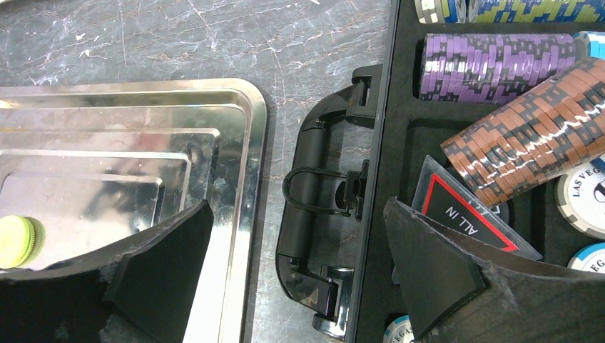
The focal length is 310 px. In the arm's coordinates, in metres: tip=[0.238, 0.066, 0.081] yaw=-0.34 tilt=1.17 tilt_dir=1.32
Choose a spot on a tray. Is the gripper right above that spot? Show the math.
Tray: at (127, 150)
Where the gripper would land: (317, 221)
Error right in the picture: about -0.172 m
Error up in the picture: about 0.069 m
Picture right, in the arm's axes = (cos(yaw), sin(yaw)) = (cos(-0.34), sin(-0.34)) = (0.943, -0.333)
Picture up, in the arm's axes = (-sin(yaw), cos(yaw)) = (0.333, 0.943)
Move = error right * picture right + error up * picture up = -0.172 * (0.943, -0.333) + 0.069 * (0.333, 0.943) = (-0.139, 0.122) m
Goal = tip + move = (0.238, 0.066) + (-0.139, 0.122) = (0.099, 0.188) m
Length of the move = sqrt((-0.139)^2 + 0.122^2) = 0.185 m
Lined up (within 0.02 m)? 0.185 >= 0.02, so no
